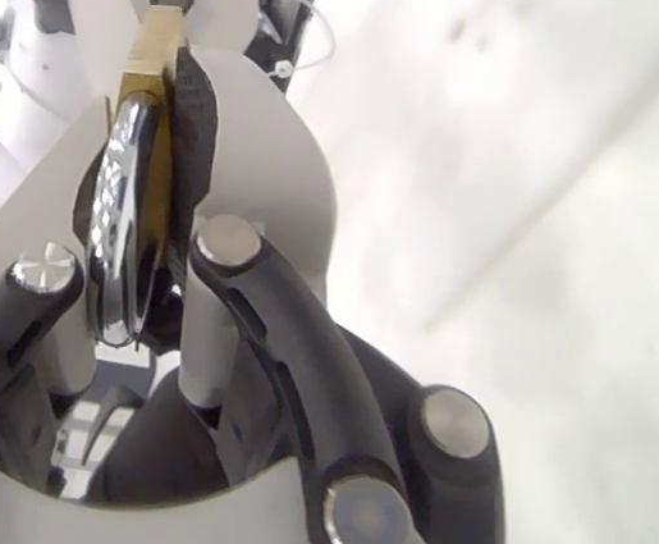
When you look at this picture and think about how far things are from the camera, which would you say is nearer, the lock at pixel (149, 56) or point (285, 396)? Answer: Point (285, 396) is closer to the camera.
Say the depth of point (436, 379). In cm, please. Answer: That's 32 cm.
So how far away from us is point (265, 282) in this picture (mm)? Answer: Estimated at 87 mm.
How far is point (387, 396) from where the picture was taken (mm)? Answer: Maybe 87 mm.
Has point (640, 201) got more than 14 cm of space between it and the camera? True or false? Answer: True
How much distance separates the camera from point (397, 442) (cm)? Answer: I'd estimate 8 cm.
